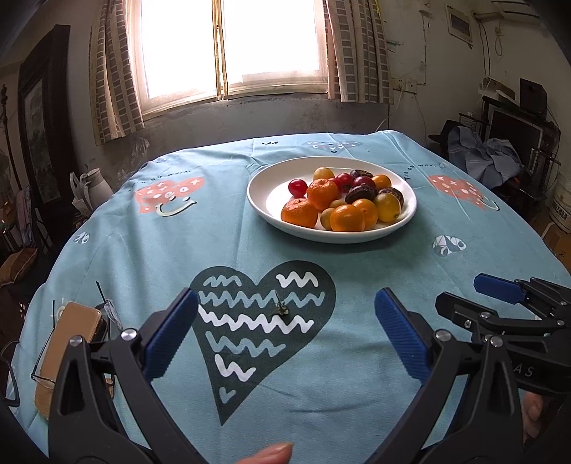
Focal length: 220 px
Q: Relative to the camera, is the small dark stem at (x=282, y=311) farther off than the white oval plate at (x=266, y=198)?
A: Nope.
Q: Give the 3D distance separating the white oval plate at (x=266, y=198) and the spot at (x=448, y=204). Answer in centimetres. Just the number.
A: 30.2
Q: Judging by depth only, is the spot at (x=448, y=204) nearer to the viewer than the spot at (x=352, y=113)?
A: Yep.
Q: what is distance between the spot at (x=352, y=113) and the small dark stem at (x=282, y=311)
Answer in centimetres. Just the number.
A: 115.8
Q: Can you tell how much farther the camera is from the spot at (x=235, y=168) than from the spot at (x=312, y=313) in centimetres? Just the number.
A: 26.1
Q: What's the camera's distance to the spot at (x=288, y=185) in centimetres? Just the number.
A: 37.4
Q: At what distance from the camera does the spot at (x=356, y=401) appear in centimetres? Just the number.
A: 11.5
